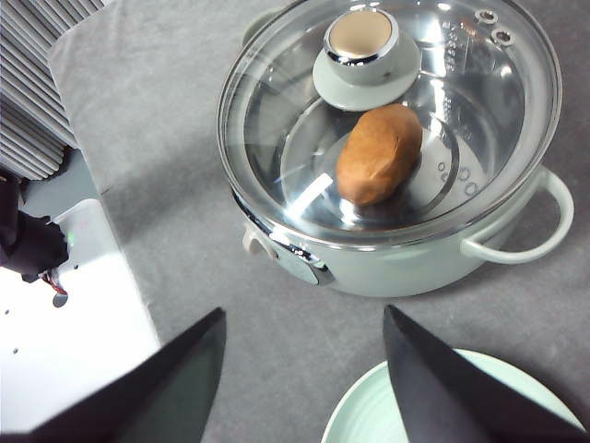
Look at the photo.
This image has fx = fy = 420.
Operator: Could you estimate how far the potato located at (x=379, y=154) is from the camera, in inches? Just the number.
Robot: 12.7
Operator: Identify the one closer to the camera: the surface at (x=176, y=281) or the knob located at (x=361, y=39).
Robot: knob located at (x=361, y=39)
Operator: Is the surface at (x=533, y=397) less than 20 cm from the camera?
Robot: no
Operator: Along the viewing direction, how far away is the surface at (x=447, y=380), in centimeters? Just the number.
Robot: 8.3
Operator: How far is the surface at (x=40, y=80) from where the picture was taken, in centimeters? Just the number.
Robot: 130.9
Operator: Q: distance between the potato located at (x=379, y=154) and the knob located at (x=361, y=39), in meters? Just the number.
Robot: 0.094
